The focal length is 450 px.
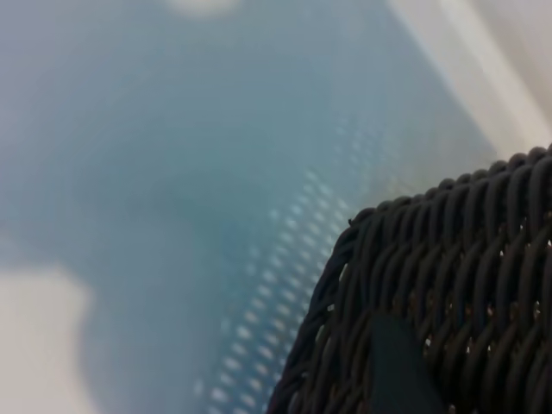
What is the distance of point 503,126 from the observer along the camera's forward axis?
303 millimetres

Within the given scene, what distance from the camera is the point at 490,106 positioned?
294 millimetres
